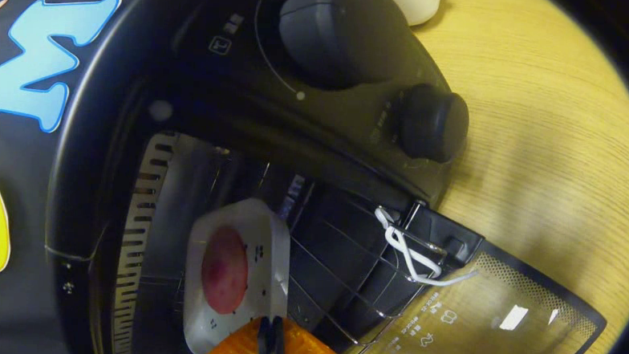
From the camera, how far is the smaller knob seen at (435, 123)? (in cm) 9.1 centimetres
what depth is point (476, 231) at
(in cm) 13.9 centimetres
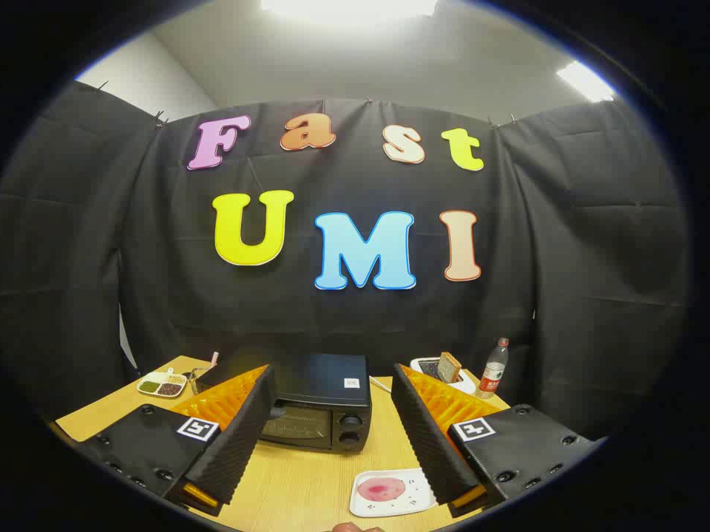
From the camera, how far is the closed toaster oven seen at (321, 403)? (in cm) 33.1 centimetres
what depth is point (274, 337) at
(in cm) 77.5 centimetres
